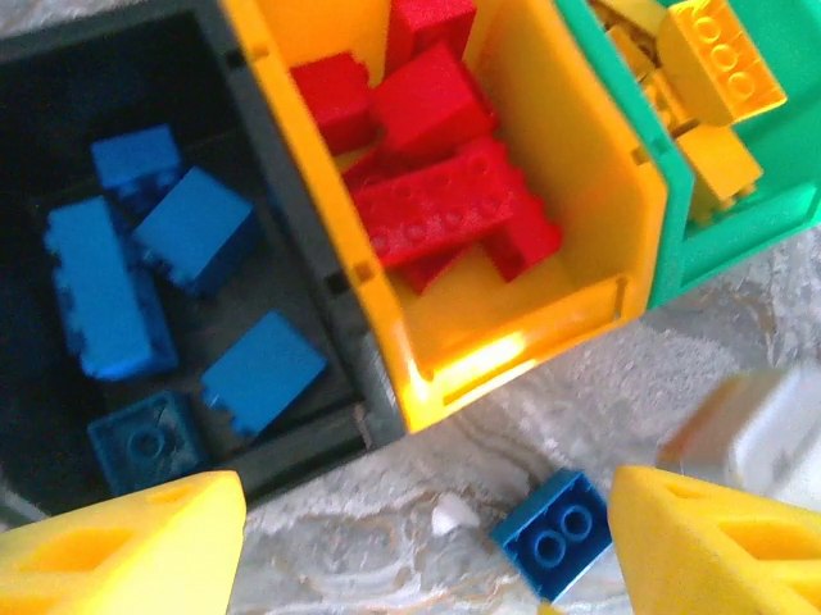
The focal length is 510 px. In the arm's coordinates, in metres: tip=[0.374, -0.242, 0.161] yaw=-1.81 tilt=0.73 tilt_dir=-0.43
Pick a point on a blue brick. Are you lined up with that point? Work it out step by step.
Blue brick: pixel (554, 537)
Where the gripper would land if lowered vertically: (373, 467)
Gap right in the picture ≈ 0.075 m
Gap up in the picture ≈ -0.028 m
Picture right, in the arm's axes = (cos(yaw), sin(yaw)) = (cos(-1.81), sin(-1.81)) = (-0.237, -0.972)
Picture up, in the arm's axes = (-sin(yaw), cos(yaw)) = (0.972, -0.237)
Move = gap right * picture right + gap up * picture up = 0.075 * (-0.237, -0.972) + (-0.028) * (0.972, -0.237) = (-0.045, -0.066) m
Target = tip + move = (0.374, -0.242) + (-0.045, -0.066) = (0.329, -0.308) m
Distance to move = sqrt((-0.045)^2 + (-0.066)^2) = 0.080 m
Lined up (within 0.02 m)? 0.080 >= 0.02, so no
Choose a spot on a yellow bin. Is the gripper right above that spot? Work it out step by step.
Yellow bin: pixel (603, 265)
Where the gripper would land if lowered vertically: (373, 467)
Gap right in the picture ≈ 0.098 m
Gap up in the picture ≈ 0.088 m
Picture right, in the arm's axes = (cos(yaw), sin(yaw)) = (cos(-1.81), sin(-1.81)) = (-0.237, -0.972)
Picture up, in the arm's axes = (-sin(yaw), cos(yaw)) = (0.972, -0.237)
Move = gap right * picture right + gap up * picture up = 0.098 * (-0.237, -0.972) + 0.088 * (0.972, -0.237) = (0.062, -0.116) m
Target = tip + move = (0.374, -0.242) + (0.062, -0.116) = (0.436, -0.358) m
Distance to move = sqrt(0.062^2 + (-0.116)^2) = 0.132 m
Lined up (within 0.02 m)? 0.132 >= 0.02, so no
